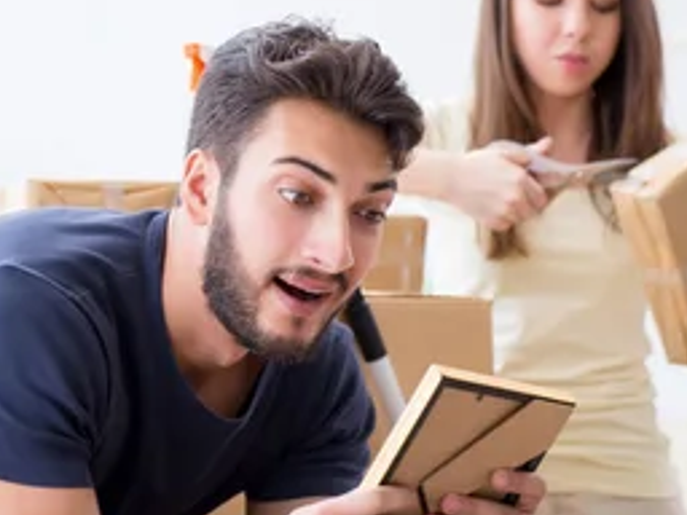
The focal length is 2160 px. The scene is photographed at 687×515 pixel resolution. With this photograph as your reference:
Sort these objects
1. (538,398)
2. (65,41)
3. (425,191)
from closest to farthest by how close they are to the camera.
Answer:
(538,398), (425,191), (65,41)

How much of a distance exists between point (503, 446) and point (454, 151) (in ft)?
3.40

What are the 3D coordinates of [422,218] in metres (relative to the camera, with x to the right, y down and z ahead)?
(0.09, -0.04, 2.44)

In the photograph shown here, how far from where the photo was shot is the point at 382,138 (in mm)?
1534

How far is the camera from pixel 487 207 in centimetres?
227

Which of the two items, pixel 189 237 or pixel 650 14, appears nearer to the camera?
pixel 189 237

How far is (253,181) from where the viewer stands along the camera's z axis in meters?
1.52

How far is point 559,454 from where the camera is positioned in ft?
7.70

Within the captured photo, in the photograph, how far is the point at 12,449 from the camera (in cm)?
140

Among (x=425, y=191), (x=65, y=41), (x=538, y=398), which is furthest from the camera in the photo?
(x=65, y=41)

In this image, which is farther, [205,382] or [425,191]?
[425,191]

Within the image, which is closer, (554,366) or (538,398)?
(538,398)

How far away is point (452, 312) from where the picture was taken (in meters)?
2.24

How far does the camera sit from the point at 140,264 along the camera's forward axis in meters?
1.57

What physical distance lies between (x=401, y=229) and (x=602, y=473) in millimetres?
342

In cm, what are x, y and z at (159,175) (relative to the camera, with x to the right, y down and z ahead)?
(-36, -16, 426)

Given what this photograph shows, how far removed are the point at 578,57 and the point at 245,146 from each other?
0.93m

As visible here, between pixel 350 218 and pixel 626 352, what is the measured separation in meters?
0.92

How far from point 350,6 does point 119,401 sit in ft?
9.05

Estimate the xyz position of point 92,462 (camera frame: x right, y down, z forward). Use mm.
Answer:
(-179, 147, 1545)

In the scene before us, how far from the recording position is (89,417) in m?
1.47

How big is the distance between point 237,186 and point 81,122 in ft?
9.21

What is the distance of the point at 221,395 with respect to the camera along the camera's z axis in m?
1.65
